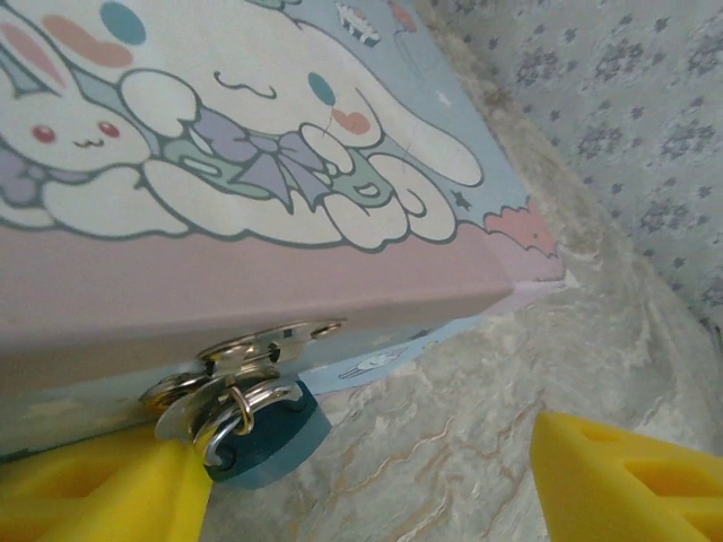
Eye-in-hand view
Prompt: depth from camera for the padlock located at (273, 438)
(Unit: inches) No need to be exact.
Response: Around 3 in.

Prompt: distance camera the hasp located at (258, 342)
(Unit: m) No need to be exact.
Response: Maybe 0.06 m.

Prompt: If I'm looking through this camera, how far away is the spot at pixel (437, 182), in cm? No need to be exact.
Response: The spot at pixel (437, 182) sits about 9 cm away.

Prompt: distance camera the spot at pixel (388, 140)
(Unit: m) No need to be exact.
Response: Roughly 0.08 m from the viewpoint.

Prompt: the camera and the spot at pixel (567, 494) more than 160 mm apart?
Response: no

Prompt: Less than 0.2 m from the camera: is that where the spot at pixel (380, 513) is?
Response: yes

